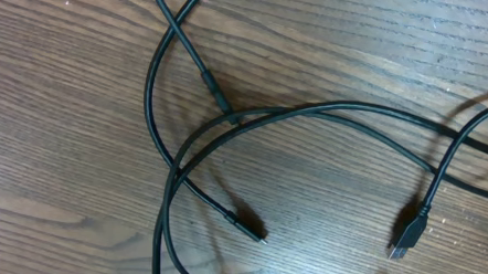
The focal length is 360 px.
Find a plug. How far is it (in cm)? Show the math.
Pixel: (405, 239)
Endpoints: (388, 257), (427, 217)
Size in pixels = √((427 − 388)² + (257 − 217)²) = 56 px
Real size ≈ 4.0 cm
Distance = focal length × real size / size in pixels = 360 × 4.0 / 56 = 25.7 cm
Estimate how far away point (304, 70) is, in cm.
21.7
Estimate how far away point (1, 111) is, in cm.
23.8
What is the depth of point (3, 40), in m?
0.221
